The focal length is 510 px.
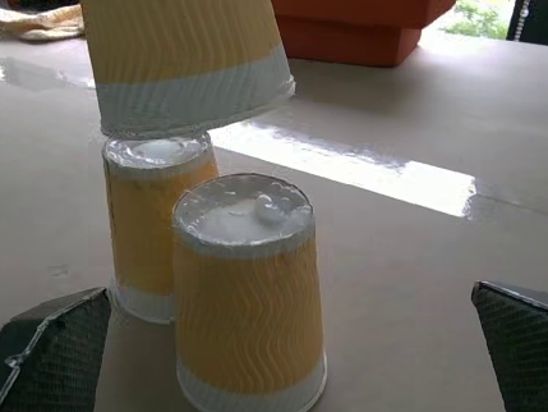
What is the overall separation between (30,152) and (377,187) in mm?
286

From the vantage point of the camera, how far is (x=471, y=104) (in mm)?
477

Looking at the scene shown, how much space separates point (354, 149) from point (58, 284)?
242mm

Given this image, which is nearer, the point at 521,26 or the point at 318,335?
the point at 318,335

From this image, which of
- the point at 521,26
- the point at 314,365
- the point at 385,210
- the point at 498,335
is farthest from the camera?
the point at 521,26

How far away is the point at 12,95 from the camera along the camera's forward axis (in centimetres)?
53.8

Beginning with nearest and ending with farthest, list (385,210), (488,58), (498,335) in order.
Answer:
1. (498,335)
2. (385,210)
3. (488,58)

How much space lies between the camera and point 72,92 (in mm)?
538

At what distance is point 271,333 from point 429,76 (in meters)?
0.44

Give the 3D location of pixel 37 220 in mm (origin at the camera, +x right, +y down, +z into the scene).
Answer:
(-158, 10, 329)

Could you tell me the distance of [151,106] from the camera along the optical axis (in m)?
0.18

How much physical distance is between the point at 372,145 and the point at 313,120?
0.223 ft

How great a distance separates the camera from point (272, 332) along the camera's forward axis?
18.5 cm

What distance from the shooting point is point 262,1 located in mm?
181

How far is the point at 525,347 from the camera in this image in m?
0.08

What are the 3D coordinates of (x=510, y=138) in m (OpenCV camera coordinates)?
(0.186, -0.052, 0.412)

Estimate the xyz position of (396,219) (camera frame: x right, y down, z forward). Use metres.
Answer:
(0.076, 0.009, 0.317)

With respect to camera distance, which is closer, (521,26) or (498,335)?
(498,335)

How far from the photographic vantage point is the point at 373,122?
448mm

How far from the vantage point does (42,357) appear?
6.9 centimetres

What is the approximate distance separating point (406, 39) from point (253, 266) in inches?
19.43

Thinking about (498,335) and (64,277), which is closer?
(498,335)

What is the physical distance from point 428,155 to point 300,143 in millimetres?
98
